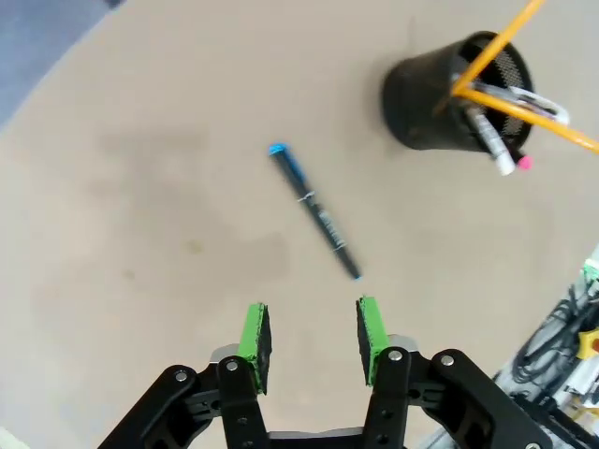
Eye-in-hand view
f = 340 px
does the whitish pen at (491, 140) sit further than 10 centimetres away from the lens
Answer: Yes
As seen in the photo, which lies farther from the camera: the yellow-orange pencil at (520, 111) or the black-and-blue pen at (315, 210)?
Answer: The black-and-blue pen
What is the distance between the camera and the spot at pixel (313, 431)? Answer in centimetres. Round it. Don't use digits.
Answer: Thirty-four centimetres
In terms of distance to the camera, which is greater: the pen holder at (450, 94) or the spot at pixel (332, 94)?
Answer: The spot at pixel (332, 94)
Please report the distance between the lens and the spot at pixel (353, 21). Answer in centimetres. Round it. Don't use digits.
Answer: Twenty-four centimetres
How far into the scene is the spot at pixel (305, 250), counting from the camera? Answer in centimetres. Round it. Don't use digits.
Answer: Twenty-eight centimetres
